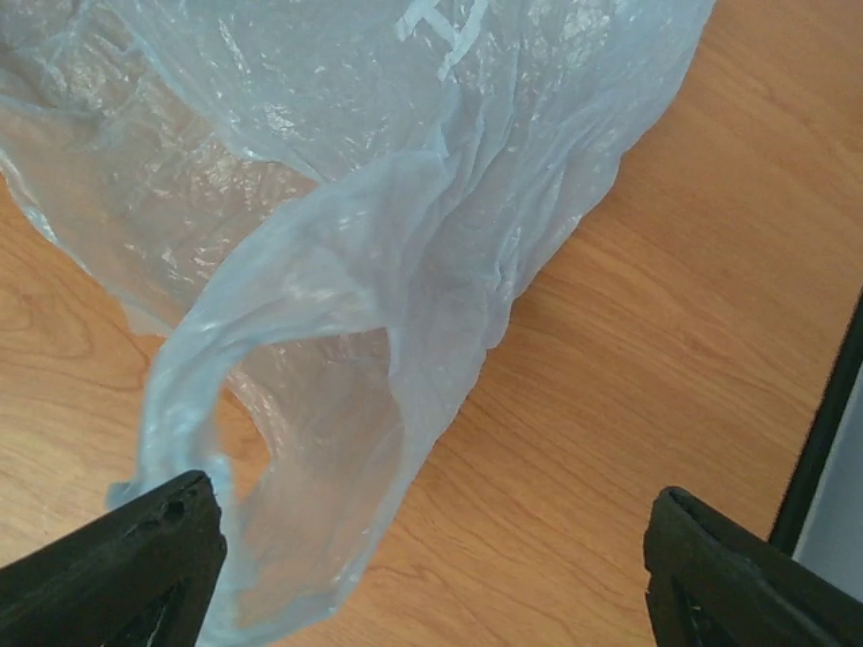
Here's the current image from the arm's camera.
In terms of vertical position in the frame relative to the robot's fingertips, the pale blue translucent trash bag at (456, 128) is further up.
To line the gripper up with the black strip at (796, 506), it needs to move 21.8 cm to the right.
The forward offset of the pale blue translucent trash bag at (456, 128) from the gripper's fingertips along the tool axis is 24.6 cm.
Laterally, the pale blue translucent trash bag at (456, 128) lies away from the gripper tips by 0.9 cm to the right.
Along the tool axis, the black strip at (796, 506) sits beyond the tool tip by 16.2 cm.
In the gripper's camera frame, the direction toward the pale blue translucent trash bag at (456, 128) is up.
